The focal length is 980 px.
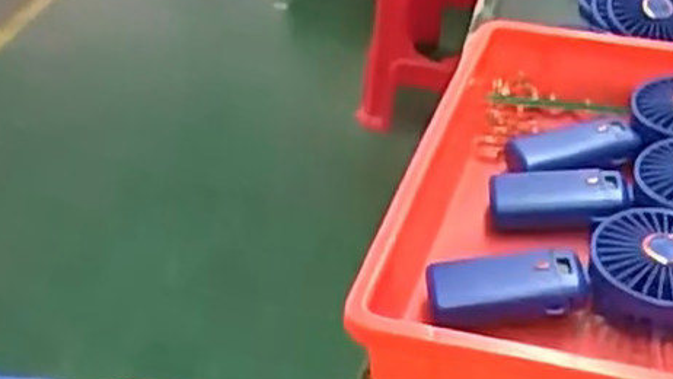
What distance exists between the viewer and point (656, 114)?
70.1 centimetres

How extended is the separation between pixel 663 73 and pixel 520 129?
0.397ft

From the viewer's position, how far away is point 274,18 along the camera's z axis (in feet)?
9.44

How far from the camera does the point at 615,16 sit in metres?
0.90

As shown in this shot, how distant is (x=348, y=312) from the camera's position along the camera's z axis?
0.52 m

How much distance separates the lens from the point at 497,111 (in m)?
0.76

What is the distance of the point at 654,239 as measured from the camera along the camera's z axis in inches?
22.67

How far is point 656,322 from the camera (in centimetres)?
55.8

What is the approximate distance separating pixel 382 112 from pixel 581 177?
161.5cm

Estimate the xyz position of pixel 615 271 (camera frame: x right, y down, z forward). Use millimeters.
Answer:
(168, 50, 574)

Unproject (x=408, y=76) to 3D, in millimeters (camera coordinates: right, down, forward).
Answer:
(155, -240, 2080)

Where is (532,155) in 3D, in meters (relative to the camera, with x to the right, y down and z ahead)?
(0.141, -0.025, 0.694)

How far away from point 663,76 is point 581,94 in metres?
0.07

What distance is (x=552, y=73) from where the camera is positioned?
2.541 feet

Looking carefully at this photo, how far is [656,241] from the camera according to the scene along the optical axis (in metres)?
0.57

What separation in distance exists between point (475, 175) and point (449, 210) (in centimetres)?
3.5
